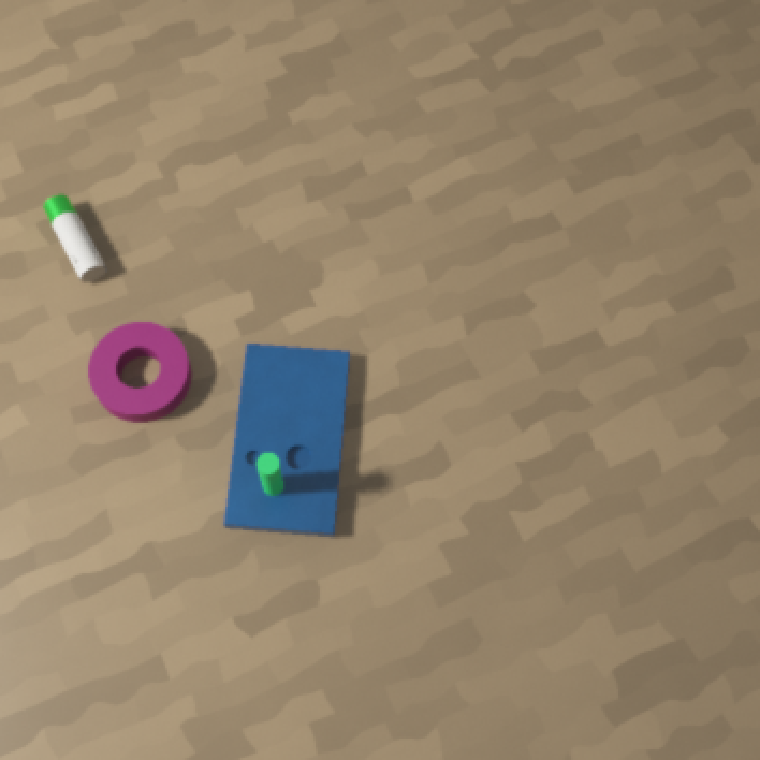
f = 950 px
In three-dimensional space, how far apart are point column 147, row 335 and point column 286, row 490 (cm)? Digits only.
15.3
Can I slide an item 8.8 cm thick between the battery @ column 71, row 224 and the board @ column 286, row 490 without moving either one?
yes
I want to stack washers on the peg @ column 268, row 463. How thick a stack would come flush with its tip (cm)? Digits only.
5.8
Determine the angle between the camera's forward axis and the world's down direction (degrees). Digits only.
21
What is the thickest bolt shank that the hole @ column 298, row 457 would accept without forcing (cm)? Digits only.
1.8
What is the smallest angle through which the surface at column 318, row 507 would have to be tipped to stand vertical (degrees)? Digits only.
90
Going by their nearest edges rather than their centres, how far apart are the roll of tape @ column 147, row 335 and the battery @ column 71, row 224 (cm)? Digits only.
5.2
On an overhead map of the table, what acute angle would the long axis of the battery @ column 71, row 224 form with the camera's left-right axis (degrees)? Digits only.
60
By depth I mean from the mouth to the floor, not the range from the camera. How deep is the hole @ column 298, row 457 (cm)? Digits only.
0.6
